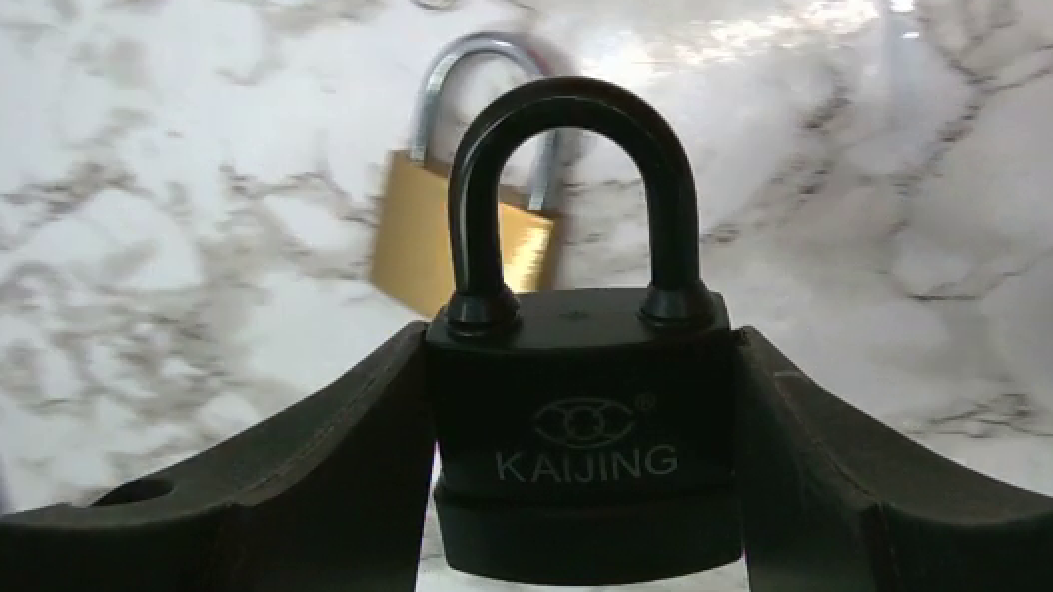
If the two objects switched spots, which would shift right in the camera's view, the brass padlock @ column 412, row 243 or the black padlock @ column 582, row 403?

the brass padlock

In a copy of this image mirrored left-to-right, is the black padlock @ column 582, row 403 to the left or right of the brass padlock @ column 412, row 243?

left

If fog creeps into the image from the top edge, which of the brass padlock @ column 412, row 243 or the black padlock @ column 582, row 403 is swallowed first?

the brass padlock

